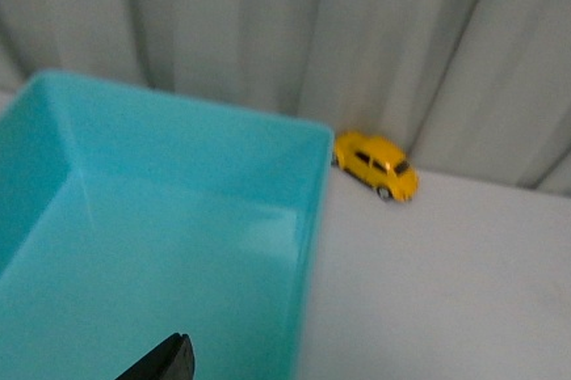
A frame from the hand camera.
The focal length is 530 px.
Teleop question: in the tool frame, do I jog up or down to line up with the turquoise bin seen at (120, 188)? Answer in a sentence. To aim directly at the turquoise bin seen at (120, 188), the end effector must shift, in its own frame, down.
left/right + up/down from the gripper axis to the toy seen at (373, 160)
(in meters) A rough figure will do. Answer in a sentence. To line the gripper up with the toy seen at (373, 160) in its own frame, it should move 0.02 m right and 0.13 m down.
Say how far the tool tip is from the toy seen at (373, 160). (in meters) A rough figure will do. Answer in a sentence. The fingertips are 0.43 m from the toy seen at (373, 160).
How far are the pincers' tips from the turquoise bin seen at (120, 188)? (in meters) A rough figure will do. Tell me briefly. 0.44 m, roughly.
